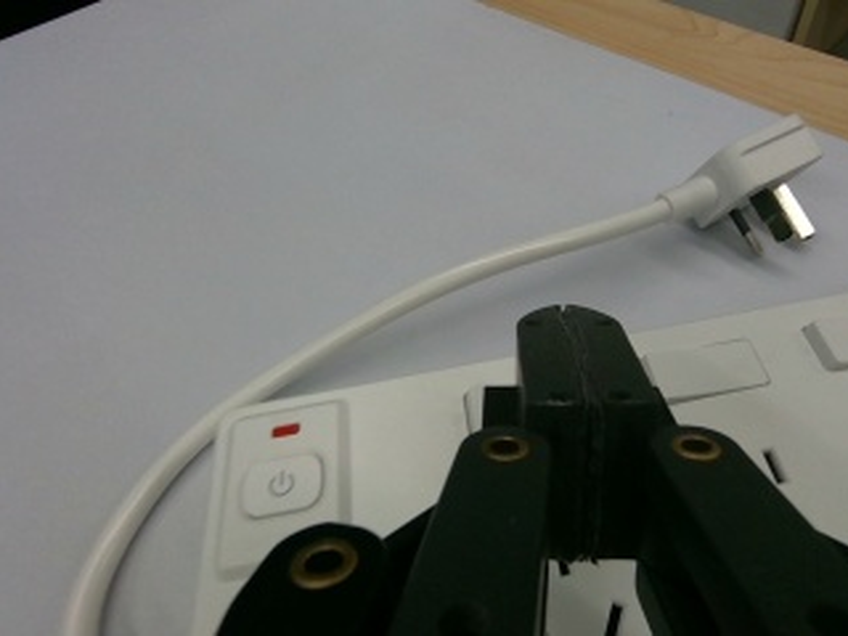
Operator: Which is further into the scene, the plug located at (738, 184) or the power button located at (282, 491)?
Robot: Looks like the plug.
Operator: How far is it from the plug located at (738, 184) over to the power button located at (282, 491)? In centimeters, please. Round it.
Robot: They're about 15 centimeters apart.
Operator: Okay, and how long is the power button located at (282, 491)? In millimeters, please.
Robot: It's about 18 millimeters long.
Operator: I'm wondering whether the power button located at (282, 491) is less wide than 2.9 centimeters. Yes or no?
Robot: Yes
